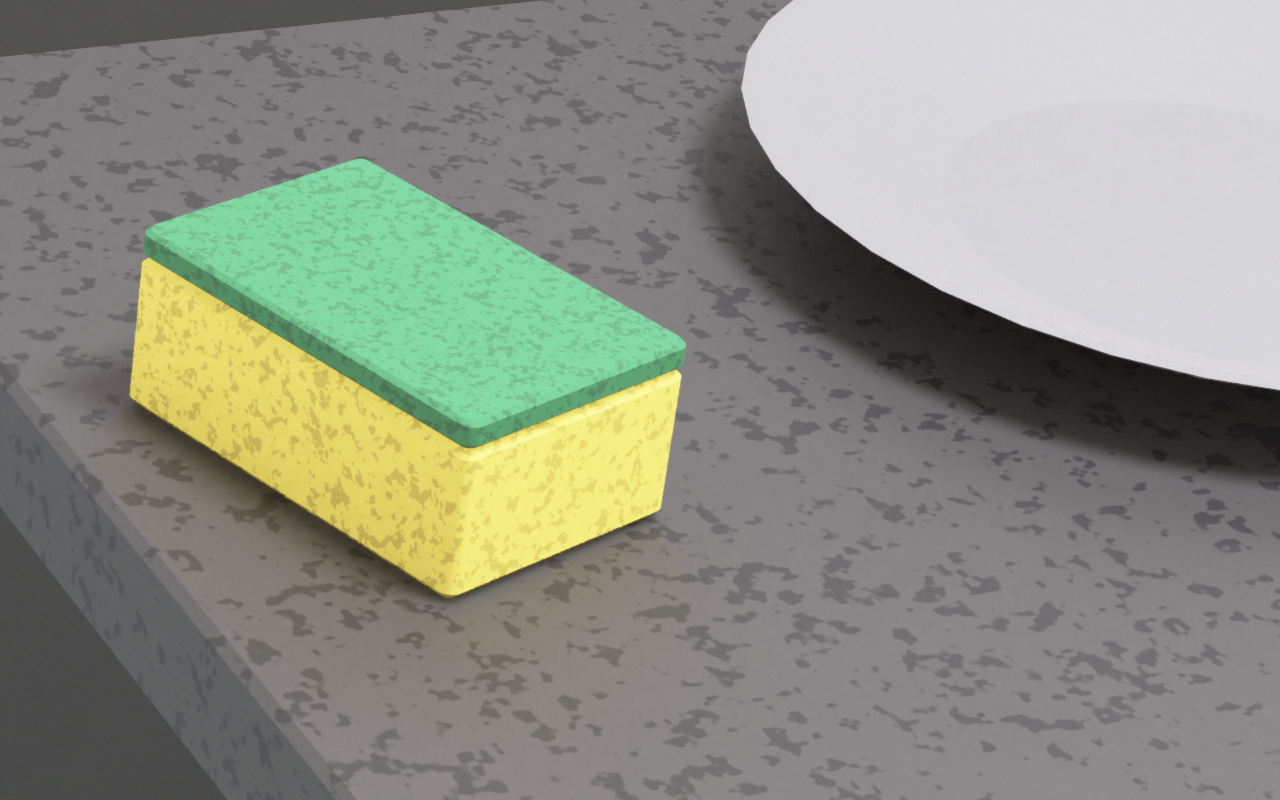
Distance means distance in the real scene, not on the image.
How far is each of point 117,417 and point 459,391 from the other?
3.45 inches

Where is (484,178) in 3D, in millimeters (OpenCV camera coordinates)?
(-34, -49, 1057)

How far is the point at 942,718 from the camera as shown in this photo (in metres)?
0.886

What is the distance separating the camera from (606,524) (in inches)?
36.37

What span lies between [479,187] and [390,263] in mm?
125

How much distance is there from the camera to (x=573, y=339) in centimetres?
91.3

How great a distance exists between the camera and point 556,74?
110.9 centimetres

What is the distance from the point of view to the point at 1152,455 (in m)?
0.986

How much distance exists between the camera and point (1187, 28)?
1.149 meters

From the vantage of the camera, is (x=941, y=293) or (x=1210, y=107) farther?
(x=1210, y=107)

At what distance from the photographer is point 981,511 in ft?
3.137

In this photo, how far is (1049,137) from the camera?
3.627 feet

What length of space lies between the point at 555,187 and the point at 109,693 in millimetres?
538

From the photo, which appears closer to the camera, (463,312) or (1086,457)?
(463,312)

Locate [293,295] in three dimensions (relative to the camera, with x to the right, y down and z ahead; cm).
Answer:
(-6.6, -2.0, 91.3)

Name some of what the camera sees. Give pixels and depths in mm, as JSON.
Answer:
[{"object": "sponge", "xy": [405, 373], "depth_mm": 892}]

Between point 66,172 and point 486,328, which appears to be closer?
point 486,328

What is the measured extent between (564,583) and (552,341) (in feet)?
0.151
